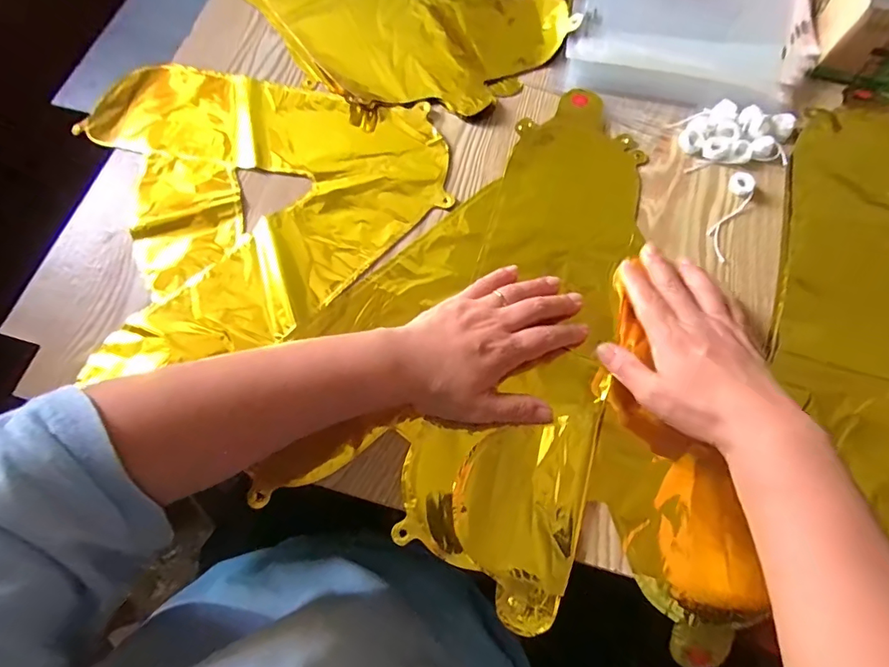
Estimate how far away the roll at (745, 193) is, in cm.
40.4
